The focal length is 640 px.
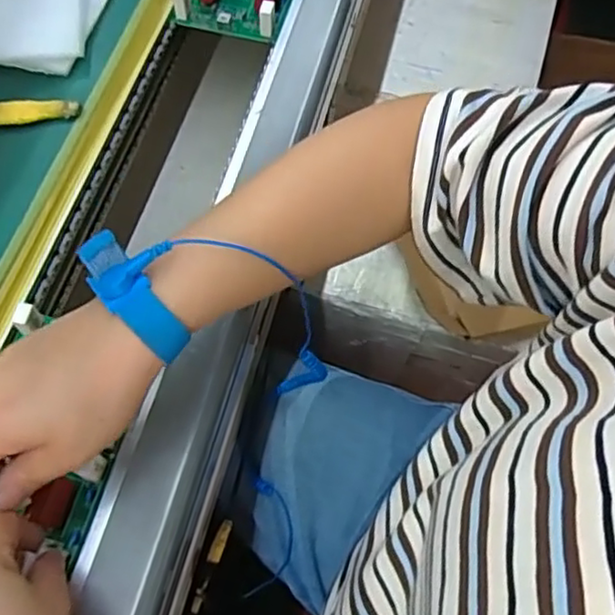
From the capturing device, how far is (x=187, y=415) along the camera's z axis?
381mm

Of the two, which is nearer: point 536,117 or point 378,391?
point 536,117

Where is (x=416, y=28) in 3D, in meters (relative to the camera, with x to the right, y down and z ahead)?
(0.142, -0.363, 0.829)

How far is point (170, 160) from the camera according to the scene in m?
0.579

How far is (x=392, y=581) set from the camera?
0.335 meters

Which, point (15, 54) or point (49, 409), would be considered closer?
point (49, 409)

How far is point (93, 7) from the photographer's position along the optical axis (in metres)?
0.510

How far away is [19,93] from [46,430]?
1.056 feet

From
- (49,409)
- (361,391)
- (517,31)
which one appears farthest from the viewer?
(517,31)

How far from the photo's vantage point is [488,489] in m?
0.272

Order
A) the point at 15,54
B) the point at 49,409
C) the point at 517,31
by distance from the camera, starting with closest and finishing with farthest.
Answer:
the point at 49,409
the point at 15,54
the point at 517,31

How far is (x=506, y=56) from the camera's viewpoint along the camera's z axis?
32.32 inches

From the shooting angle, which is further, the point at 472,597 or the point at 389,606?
the point at 389,606

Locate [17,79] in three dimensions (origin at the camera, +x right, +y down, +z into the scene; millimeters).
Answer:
(-226, -178, 481)

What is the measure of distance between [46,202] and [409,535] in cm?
31.8

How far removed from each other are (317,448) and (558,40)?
2.603 ft

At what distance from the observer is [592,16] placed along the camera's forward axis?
1.364 metres

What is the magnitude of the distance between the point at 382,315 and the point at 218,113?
0.261 meters

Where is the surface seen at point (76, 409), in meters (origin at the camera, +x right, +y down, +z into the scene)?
(-0.102, 0.045, 0.280)

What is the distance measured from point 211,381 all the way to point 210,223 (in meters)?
0.115

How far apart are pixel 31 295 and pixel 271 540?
28.0 centimetres

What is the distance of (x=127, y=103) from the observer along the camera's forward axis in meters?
0.487

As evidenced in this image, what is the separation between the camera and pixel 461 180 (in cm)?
31.8
